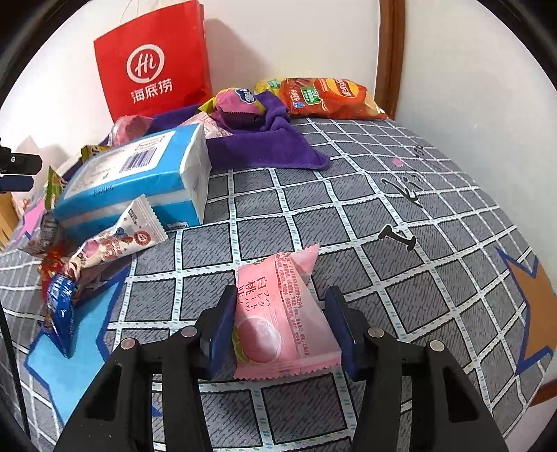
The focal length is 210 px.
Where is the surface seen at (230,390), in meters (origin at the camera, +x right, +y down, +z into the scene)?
(-0.026, 0.076, 0.084)

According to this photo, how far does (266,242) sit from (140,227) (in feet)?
0.308

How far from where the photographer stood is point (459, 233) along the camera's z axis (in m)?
0.147

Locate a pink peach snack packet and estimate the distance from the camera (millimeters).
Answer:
[279, 313], 91 millimeters

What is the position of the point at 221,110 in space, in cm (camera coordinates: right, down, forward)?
(-7.8, -16.2, 23.3)

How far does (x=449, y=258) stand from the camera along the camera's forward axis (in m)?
0.130

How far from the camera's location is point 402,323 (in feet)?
0.335

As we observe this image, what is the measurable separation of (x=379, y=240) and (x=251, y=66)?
1.670 ft

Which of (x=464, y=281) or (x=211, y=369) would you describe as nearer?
(x=211, y=369)

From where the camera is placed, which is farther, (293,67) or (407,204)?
(293,67)

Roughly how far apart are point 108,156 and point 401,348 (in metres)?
0.262

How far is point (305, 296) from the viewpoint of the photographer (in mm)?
95

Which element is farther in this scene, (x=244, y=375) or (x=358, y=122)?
(x=358, y=122)

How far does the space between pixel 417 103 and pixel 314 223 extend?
531 mm

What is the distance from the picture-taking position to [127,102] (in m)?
0.289

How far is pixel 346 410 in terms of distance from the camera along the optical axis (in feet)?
0.247

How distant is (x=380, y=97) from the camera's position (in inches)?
19.27

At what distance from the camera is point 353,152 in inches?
9.31
